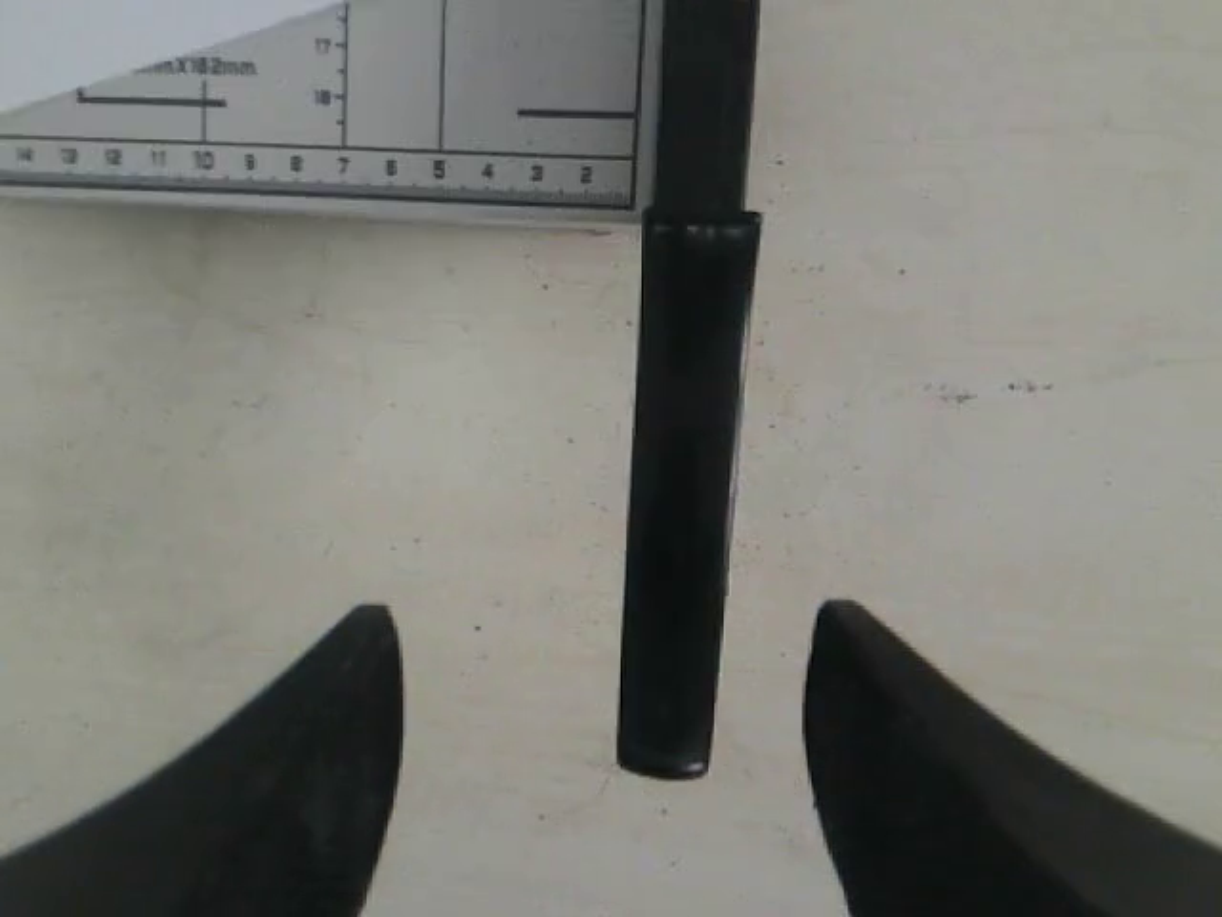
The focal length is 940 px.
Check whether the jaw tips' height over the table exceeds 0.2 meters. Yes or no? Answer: no
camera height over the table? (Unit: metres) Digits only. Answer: 0.224
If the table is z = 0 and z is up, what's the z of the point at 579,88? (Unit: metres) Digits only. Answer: 0.036
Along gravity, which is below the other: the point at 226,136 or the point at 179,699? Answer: point at 179,699
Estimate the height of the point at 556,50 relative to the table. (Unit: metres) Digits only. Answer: 0.036
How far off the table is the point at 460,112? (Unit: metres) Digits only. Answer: 0.036
